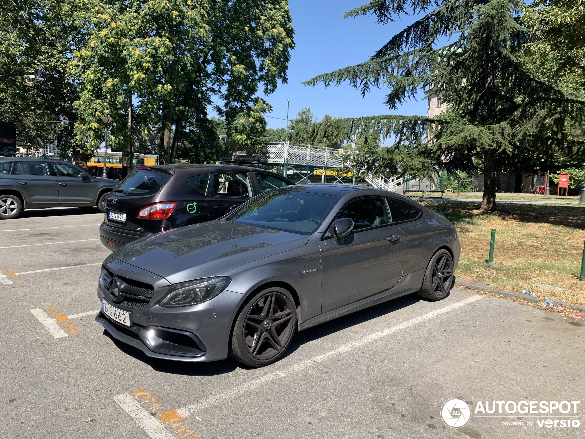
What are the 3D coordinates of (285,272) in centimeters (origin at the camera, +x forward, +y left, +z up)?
(370, 6, -45)

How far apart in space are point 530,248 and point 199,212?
22.5 ft

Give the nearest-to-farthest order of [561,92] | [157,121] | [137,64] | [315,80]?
1. [561,92]
2. [315,80]
3. [137,64]
4. [157,121]

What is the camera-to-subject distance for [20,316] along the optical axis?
468 centimetres

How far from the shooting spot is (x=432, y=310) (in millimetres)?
5414

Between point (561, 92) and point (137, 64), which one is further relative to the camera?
point (137, 64)

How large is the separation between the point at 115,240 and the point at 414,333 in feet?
14.1

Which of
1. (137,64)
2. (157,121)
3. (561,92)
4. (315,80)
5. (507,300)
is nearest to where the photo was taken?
(507,300)

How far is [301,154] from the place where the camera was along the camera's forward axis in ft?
81.5

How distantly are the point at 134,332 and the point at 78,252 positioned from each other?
537cm

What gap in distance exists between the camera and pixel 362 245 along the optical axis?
14.7ft

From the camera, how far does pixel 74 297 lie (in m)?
5.39

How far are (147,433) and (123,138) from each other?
21048mm

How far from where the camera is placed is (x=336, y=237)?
423cm

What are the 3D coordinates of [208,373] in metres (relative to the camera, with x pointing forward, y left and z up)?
(3.53, 0.68, -1.25)

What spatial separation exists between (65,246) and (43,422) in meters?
6.53

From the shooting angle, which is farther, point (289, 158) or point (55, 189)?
point (289, 158)

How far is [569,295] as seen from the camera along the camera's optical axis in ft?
19.6

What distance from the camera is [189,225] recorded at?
480cm

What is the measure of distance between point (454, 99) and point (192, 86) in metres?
15.4

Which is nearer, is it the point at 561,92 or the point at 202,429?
the point at 202,429

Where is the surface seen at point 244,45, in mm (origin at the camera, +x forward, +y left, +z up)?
(23609, 2619, 9415)

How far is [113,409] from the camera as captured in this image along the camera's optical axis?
296cm
